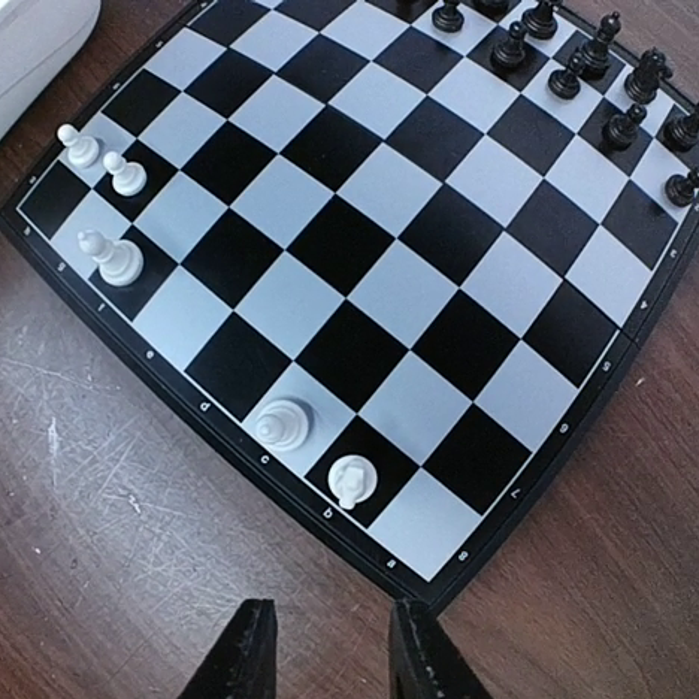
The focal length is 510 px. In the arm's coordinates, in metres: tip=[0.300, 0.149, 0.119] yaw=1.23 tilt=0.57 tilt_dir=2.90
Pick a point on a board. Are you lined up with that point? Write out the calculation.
Board: pixel (398, 239)
Spot straight below the gripper: (348, 536)
Offset right in the picture ≈ 0.023 m
Offset up in the picture ≈ 0.115 m
Picture right, in the arm's axes = (cos(yaw), sin(yaw)) = (cos(1.23), sin(1.23)) = (0.334, 0.942)
Picture up, in the arm's axes = (-sin(yaw), cos(yaw)) = (-0.942, 0.334)
Move = offset right × picture right + offset up × picture up = 0.023 × (0.334, 0.942) + 0.115 × (-0.942, 0.334) = (-0.101, 0.060) m
Goal = tip + move = (0.300, 0.149) + (-0.101, 0.060) = (0.199, 0.209) m
Length of the move = √((-0.101)² + 0.060²) = 0.117 m
Lined up (within 0.02 m)? 0.117 ≥ 0.02, so no
